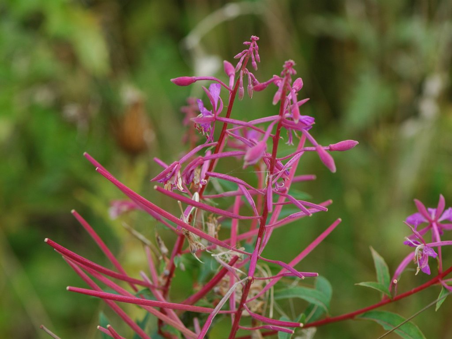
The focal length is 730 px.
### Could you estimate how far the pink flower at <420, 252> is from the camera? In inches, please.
The z-distance from the camera to the pink flower at <420, 252> is 12.4 in.

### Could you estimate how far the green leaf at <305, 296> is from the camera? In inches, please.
The z-distance from the camera to the green leaf at <305, 296> is 13.8 in.

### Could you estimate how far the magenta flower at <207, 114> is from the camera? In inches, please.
The z-distance from the camera to the magenta flower at <207, 114> is 11.6 in.

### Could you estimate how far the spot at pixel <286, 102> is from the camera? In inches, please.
The z-distance from the camera to the spot at pixel <286, 102> is 11.1 in.

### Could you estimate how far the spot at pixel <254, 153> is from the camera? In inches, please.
The z-distance from the camera to the spot at pixel <254, 153> is 10.4 in.

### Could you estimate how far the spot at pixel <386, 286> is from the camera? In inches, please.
The z-distance from the camera to the spot at pixel <386, 286> is 13.0 in.

